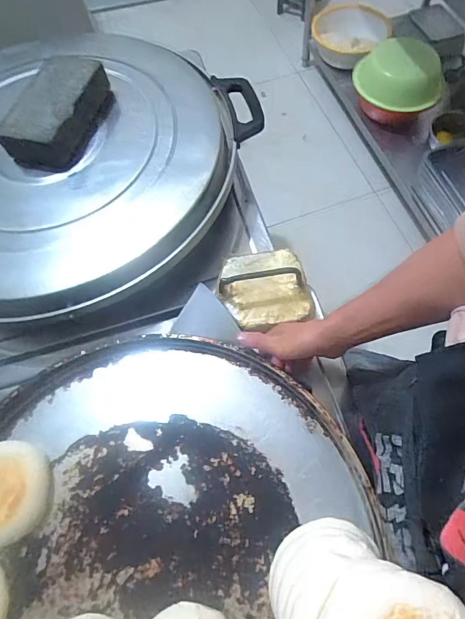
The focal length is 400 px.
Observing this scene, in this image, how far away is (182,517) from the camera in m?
0.520

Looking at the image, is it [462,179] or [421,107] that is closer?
[462,179]

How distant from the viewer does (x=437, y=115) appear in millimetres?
1520

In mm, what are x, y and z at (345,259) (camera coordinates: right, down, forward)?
(536, -242, 1818)

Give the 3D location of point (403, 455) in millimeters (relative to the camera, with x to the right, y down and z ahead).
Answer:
(169, 142, 394)

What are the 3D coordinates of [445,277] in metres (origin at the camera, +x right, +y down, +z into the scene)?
(0.218, -0.034, 0.391)

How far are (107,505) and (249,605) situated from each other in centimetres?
20.5

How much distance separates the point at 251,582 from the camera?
1.616ft

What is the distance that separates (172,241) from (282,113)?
1428mm

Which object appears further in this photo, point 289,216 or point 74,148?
point 289,216

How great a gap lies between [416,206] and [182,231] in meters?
1.183

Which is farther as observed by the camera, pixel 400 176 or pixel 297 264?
pixel 400 176

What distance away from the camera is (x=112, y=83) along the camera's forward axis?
71.8 centimetres

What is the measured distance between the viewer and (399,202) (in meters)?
1.516

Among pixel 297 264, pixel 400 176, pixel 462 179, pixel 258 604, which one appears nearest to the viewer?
pixel 258 604

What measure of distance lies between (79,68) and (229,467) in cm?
67.1

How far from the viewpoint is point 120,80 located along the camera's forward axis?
72.6cm

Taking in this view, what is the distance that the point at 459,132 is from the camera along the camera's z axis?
1544 mm

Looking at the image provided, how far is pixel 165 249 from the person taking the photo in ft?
2.139

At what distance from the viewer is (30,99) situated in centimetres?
63.9

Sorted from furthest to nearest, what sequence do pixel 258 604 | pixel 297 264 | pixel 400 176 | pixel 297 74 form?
pixel 297 74 → pixel 400 176 → pixel 297 264 → pixel 258 604

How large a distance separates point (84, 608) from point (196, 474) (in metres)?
0.181

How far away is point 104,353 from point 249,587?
345mm
